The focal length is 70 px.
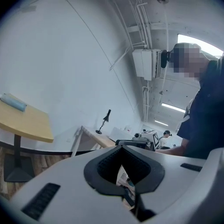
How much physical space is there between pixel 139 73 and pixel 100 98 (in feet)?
5.33

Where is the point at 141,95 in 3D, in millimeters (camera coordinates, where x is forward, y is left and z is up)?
(3830, -1848, 1021)

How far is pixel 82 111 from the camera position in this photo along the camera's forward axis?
123.3 centimetres

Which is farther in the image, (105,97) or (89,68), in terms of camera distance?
(105,97)

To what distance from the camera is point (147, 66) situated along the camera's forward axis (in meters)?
1.53

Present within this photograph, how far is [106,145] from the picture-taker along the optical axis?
870mm

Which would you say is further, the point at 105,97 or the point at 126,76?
the point at 126,76

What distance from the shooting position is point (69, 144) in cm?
115.8

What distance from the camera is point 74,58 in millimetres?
786

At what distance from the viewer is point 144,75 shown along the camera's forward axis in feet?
6.29

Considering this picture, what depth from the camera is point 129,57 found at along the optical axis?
5.693 feet

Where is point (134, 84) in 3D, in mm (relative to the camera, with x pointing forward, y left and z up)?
(2586, -942, 1180)

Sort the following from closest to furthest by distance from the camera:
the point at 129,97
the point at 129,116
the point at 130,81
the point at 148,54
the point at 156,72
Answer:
the point at 148,54
the point at 156,72
the point at 130,81
the point at 129,97
the point at 129,116

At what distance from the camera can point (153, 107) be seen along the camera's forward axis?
484.4 cm

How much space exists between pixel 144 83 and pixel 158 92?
1330 millimetres

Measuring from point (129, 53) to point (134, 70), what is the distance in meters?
0.74

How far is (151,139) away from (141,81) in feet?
10.69
